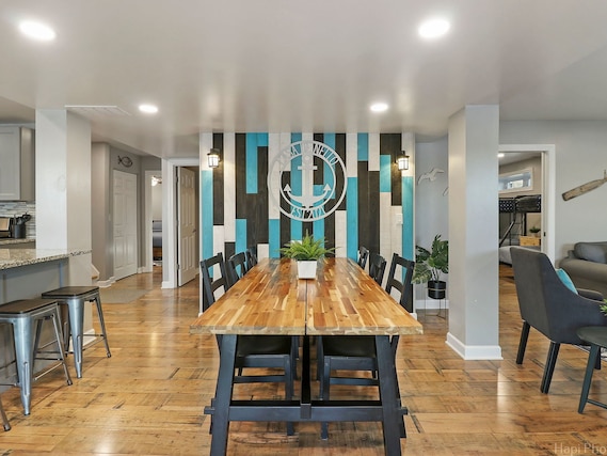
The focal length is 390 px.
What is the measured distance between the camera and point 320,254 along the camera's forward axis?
8.45 ft

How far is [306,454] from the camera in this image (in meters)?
1.92

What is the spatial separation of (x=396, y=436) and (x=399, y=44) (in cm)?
192

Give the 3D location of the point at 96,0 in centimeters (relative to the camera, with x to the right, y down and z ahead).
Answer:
(-89, -98, 170)

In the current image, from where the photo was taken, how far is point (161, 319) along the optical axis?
450cm

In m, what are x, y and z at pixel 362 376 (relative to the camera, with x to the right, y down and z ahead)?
(0.43, 1.07, 2.80)

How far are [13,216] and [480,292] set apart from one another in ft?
18.0

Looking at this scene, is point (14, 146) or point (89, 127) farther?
point (14, 146)

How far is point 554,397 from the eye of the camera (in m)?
2.46

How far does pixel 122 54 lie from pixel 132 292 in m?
4.55

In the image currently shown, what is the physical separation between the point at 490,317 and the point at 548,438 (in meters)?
1.31

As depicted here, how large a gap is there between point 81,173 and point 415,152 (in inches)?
147

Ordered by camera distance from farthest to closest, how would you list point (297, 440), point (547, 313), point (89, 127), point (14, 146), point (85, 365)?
point (14, 146), point (89, 127), point (85, 365), point (547, 313), point (297, 440)

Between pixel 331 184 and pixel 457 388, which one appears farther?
pixel 331 184

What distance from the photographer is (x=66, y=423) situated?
2267 mm

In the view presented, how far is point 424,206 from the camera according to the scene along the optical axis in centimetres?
503

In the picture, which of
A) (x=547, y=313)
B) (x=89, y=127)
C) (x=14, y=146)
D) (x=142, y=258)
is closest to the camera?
(x=547, y=313)

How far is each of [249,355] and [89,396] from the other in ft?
4.38

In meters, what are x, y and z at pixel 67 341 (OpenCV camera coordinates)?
(-1.97, 0.95, 3.32)

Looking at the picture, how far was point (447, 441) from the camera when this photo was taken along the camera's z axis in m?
2.00

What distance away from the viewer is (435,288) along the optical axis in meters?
4.62

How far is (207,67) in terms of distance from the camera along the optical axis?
8.02 ft

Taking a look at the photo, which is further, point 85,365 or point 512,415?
point 85,365
